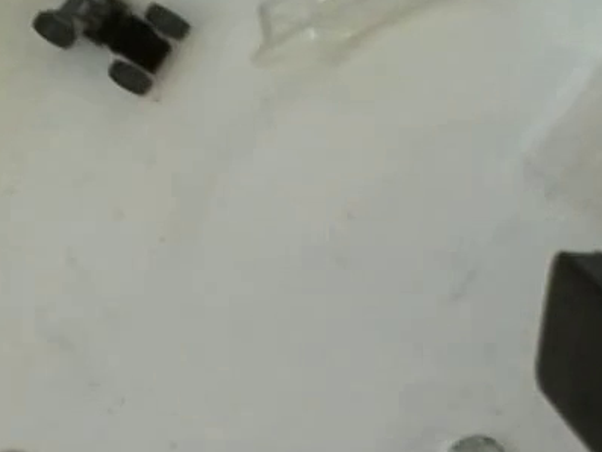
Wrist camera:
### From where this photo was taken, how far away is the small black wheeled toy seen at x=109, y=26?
About 30.6 cm from the camera.

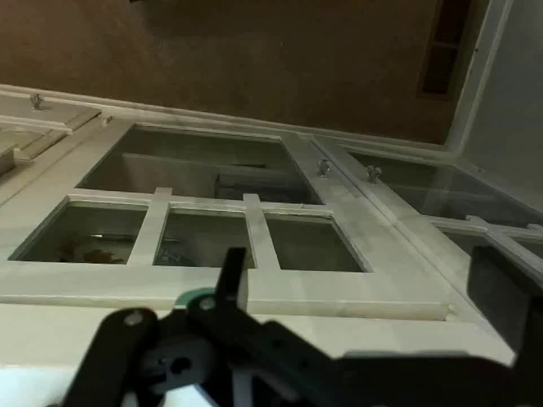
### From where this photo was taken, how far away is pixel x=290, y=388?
About 7.9 cm from the camera.

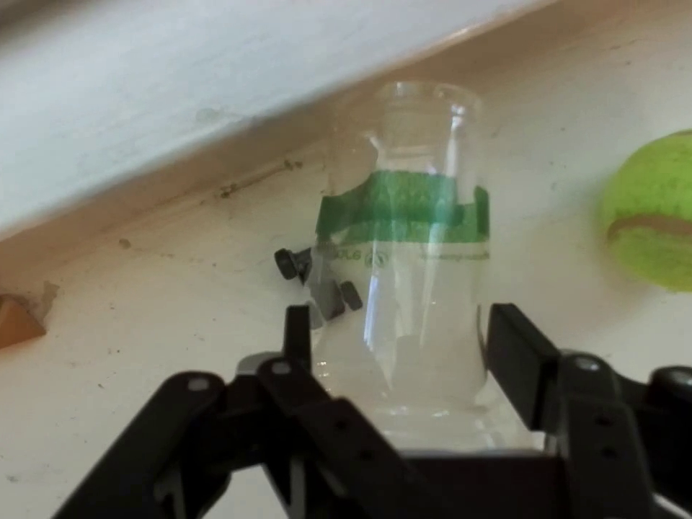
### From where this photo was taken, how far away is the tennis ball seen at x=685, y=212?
About 19.0 cm from the camera.

